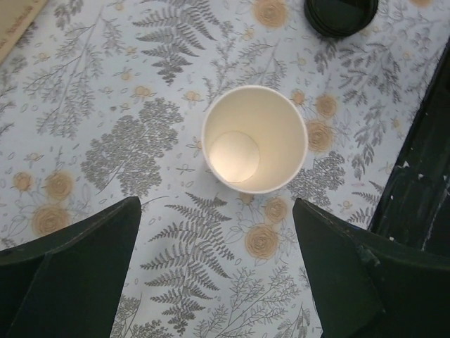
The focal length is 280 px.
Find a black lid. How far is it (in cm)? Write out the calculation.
Location: (335, 17)
Edge pixels: (307, 18), (372, 18)
Size in pixels = 372 − 307 = 65 px
Actual size ≈ 8.2 cm
Distance = focal length × actual size / size in pixels = 280 × 8.2 / 65 = 35.3 cm
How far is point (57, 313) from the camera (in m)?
0.075
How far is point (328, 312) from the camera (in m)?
0.104
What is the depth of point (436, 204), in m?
0.354
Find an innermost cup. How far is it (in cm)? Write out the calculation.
Location: (235, 151)
Edge pixels: (218, 173), (251, 139)
Size in pixels = √((251 − 218)² + (173 − 139)²) = 47 px
Actual size ≈ 5.7 cm
Distance = focal length × actual size / size in pixels = 280 × 5.7 / 47 = 34.0 cm
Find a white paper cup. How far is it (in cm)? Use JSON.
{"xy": [254, 132], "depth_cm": 30.7}
